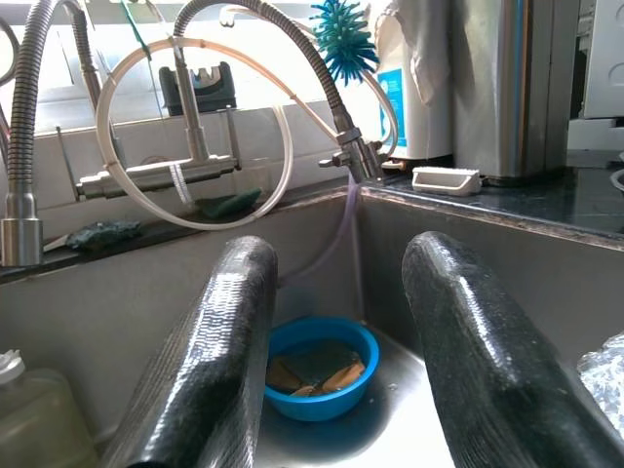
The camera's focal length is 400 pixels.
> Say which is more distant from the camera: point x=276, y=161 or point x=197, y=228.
Point x=276, y=161
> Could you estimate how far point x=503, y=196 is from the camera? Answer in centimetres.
Around 41.7 centimetres
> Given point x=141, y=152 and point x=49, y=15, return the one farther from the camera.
Point x=141, y=152
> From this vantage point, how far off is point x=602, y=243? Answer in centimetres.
Around 29.5 centimetres
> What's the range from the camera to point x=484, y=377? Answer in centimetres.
Around 5.9 centimetres
